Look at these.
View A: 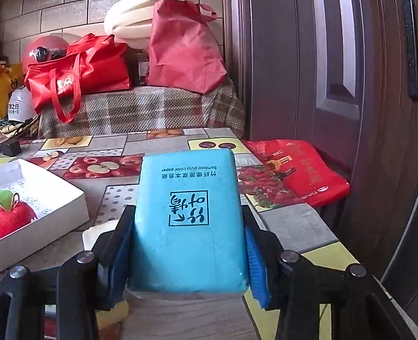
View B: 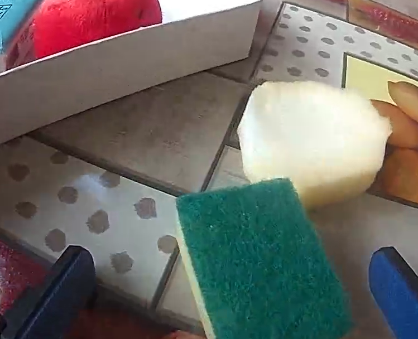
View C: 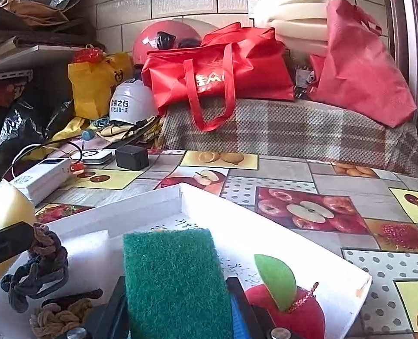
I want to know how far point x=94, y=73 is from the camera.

About 82.7 cm.

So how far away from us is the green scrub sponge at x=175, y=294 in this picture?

Roughly 9.4 cm from the viewpoint.

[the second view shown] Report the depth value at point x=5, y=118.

About 13.3 cm.

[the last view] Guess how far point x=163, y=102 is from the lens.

It's 71.4 cm away.

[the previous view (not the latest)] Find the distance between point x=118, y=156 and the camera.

Around 15.0 cm.

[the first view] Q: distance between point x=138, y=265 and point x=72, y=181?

Somewhere around 37.4 cm.

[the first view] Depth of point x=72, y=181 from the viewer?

That's 39.4 cm.

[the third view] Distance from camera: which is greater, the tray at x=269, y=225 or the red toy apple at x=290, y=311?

Probably the tray.

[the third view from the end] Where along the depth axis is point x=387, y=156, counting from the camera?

39.7 cm or so.

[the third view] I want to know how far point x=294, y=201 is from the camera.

The camera is 38.9 cm from point x=294, y=201.

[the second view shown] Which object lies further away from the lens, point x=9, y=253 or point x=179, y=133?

Point x=179, y=133.

